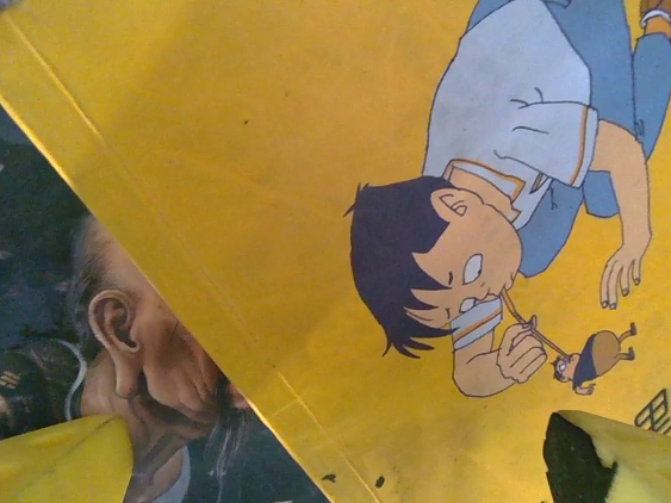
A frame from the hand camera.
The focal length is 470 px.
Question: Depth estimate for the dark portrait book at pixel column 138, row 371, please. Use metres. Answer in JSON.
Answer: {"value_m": 0.090}

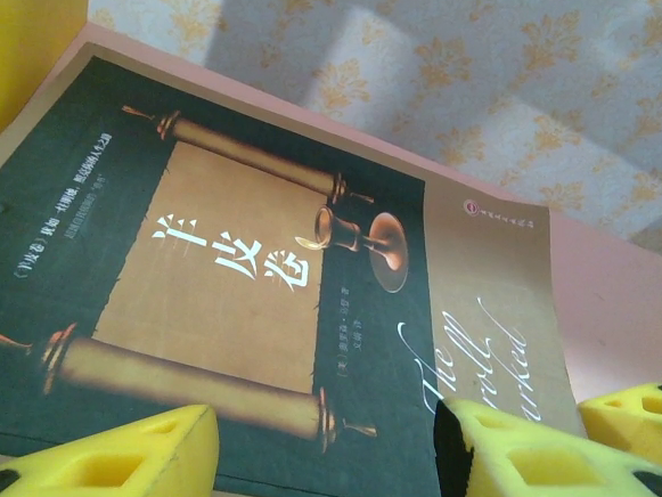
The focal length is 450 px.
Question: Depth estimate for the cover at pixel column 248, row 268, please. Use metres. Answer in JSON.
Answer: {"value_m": 0.154}

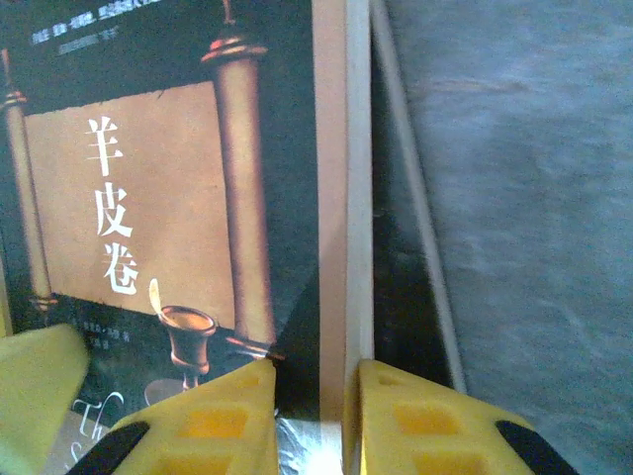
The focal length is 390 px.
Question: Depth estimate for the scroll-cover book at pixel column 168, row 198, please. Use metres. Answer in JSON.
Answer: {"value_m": 0.098}

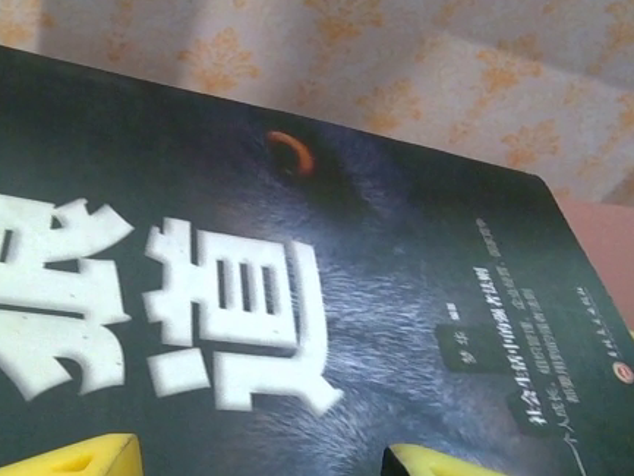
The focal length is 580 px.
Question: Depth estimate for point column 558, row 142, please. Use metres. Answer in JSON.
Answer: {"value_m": 0.536}

